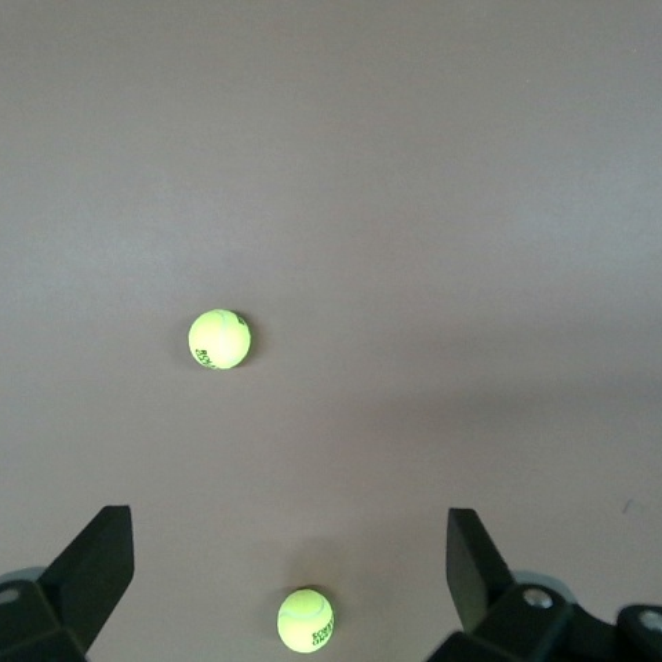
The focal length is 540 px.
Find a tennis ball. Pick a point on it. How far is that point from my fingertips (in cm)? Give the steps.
Where the fingertips would meet: at (289, 539), depth ≈ 16.4 cm
Tennis ball: at (305, 613), depth ≈ 62.7 cm
Forward = object depth − fingertip depth = 62.7 − 16.4 = 46.3 cm
Right of the fingertips ≈ -1.0 cm
Down from the fingertips ≈ 26.4 cm
Total distance = √(forward² + right² + down²) = √(46.3² + (-1.0)² + 26.4²) = 53.3 cm
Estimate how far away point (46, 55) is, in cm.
60.6
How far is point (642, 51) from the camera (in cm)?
61.5
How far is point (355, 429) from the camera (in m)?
0.66
